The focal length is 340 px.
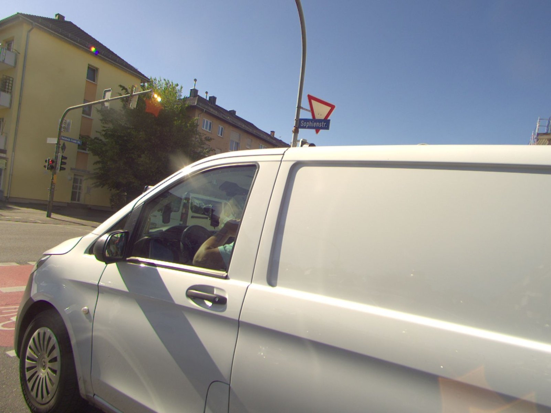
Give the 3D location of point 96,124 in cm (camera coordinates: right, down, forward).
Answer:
(-1482, -650, 2784)

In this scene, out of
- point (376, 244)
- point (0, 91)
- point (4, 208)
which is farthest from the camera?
point (0, 91)

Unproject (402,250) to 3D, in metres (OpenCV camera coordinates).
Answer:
(0.55, 0.18, 1.49)

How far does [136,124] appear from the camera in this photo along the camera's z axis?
2363 centimetres

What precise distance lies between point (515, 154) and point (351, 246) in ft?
2.43

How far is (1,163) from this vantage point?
2252cm

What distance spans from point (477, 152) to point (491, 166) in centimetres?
6

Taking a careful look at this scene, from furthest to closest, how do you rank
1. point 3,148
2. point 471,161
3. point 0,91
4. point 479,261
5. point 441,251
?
point 0,91
point 3,148
point 441,251
point 479,261
point 471,161

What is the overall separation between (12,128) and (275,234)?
2707cm

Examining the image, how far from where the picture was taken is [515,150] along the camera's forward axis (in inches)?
42.1

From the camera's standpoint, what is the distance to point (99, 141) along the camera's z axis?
2742 centimetres

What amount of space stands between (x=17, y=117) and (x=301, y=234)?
1122 inches

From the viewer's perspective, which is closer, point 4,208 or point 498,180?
point 498,180

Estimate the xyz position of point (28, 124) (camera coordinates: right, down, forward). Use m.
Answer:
(-17.43, -5.60, 23.66)

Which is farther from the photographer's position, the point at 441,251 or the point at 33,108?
the point at 33,108

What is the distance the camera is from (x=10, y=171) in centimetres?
2288

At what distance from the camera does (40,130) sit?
958 inches

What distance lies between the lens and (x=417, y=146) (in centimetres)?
118

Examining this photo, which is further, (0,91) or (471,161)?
(0,91)

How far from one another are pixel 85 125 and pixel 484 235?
31.1 meters

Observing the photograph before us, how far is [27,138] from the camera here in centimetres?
2363

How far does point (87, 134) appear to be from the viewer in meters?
27.3

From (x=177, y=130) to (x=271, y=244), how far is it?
2287 cm
